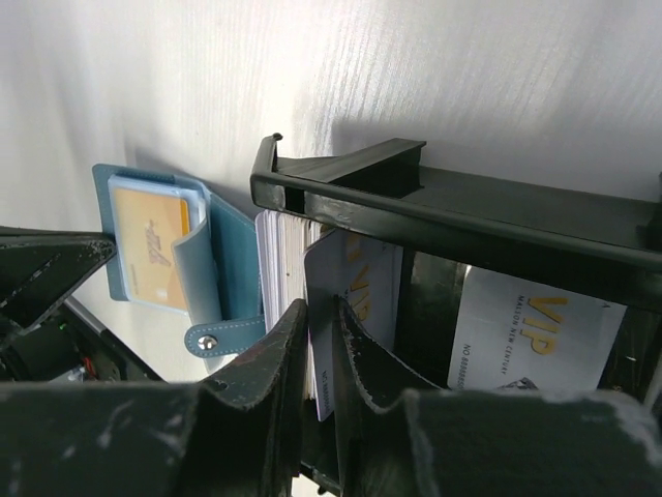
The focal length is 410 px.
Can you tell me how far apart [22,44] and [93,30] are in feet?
0.35

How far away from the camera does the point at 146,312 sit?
362mm

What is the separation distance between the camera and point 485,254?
7.8 cm

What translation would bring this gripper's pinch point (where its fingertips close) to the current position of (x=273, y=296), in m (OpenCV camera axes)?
(-0.017, -0.004, 0.000)

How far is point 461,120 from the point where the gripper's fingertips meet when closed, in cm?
8.6

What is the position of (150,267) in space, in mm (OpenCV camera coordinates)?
(-122, 11, 272)

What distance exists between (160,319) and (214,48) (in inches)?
9.25

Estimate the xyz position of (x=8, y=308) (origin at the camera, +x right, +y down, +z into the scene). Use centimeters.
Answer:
(-20.8, 3.6, 25.8)

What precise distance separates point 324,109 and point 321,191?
0.321ft

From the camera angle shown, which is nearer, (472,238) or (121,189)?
(472,238)

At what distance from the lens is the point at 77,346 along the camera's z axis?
47.3 centimetres

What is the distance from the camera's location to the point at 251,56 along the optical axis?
0.19 metres

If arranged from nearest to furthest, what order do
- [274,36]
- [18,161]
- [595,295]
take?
[595,295] < [274,36] < [18,161]

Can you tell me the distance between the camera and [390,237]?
0.09m

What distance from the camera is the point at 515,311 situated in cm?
11.9

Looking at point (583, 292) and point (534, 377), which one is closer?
point (583, 292)

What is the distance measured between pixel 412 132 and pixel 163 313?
27.1 cm

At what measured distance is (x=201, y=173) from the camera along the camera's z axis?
0.25 metres

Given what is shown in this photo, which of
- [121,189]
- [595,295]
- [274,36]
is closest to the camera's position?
[595,295]

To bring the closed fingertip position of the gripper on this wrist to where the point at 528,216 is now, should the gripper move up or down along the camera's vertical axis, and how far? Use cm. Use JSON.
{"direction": "up", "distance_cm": 2.9}

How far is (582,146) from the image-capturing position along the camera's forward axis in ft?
0.43

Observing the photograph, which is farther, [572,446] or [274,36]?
[274,36]

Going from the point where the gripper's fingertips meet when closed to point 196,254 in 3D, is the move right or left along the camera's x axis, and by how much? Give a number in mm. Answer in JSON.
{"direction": "left", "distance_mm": 67}

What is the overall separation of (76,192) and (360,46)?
1.009 feet

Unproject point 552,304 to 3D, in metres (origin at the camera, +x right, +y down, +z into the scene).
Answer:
(0.062, 0.015, 0.112)

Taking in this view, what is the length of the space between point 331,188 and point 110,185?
21.4 cm

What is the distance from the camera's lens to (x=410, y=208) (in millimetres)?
85
